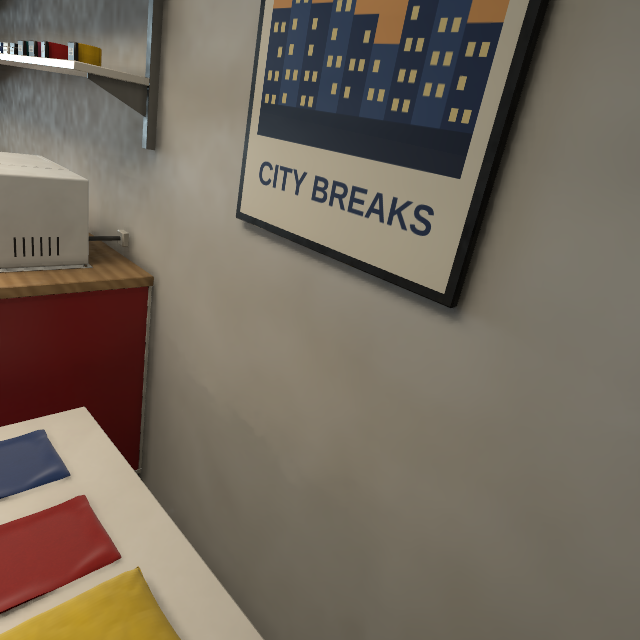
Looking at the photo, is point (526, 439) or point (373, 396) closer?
point (526, 439)

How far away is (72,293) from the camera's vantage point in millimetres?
1446

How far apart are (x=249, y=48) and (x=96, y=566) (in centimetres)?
115.7

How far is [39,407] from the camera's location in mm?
1510

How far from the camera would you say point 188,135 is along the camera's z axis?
4.449 feet

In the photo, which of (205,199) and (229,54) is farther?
(205,199)

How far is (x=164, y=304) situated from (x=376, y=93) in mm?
1021

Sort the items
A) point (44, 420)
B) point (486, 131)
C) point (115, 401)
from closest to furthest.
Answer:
point (486, 131) < point (44, 420) < point (115, 401)

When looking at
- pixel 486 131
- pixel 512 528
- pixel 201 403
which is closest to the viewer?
pixel 486 131

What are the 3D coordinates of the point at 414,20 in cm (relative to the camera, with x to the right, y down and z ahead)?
(15.6, -49.4, 78.9)

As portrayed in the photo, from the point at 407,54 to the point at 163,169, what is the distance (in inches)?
36.36

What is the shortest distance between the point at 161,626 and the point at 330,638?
2.001ft

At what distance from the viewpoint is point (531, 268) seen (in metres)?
0.73

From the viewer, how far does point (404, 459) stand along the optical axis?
95.6 centimetres

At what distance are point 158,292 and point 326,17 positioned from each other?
1013mm

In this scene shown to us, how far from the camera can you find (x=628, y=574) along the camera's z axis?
691 mm

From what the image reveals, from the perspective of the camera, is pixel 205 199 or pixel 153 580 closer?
pixel 153 580

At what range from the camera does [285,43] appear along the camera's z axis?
1005mm

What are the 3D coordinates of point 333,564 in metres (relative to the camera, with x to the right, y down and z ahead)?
(0.033, 0.589, 1.153)

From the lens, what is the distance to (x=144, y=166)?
1565mm

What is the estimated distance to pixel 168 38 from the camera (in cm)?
136.4

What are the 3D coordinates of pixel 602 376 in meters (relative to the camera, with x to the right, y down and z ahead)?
(0.402, 0.080, 0.681)

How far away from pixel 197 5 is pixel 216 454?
1256 millimetres
